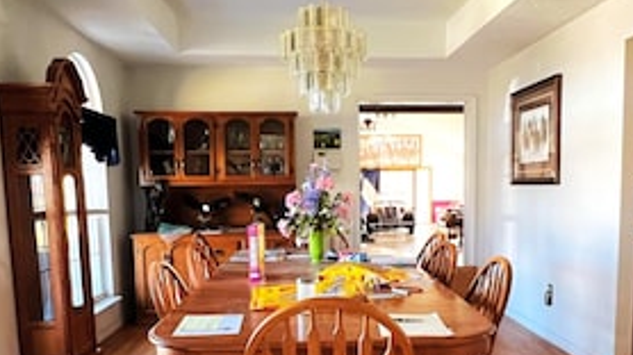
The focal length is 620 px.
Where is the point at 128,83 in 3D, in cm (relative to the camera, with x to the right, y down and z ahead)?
(-173, -85, 604)

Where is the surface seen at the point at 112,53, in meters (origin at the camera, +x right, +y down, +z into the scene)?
(-1.69, -1.01, 5.48)

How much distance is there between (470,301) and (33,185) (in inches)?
95.0

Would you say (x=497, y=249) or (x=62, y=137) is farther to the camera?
(x=497, y=249)

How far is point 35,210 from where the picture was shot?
3464 mm

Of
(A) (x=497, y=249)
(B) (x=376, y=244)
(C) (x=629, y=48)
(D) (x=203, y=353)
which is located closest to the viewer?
(D) (x=203, y=353)

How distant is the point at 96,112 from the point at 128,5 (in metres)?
1.18

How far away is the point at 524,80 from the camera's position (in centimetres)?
520

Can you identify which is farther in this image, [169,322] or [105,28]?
[105,28]

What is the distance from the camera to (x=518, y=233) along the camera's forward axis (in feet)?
17.4

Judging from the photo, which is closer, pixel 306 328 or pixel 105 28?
pixel 306 328

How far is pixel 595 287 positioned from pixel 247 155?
332cm

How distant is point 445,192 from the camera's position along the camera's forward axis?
11.6 meters

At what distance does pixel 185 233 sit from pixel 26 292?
2.16 meters

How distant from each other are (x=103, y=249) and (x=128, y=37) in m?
1.75

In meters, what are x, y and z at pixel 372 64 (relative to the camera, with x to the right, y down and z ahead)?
(0.54, -1.01, 5.84)

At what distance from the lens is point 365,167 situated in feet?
38.6

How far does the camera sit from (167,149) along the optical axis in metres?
5.88

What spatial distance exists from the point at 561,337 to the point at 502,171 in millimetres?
1929

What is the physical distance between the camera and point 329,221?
126 inches

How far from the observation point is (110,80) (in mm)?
5553

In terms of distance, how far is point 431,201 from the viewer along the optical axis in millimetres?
11567

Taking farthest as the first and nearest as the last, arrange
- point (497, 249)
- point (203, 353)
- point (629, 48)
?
1. point (497, 249)
2. point (629, 48)
3. point (203, 353)
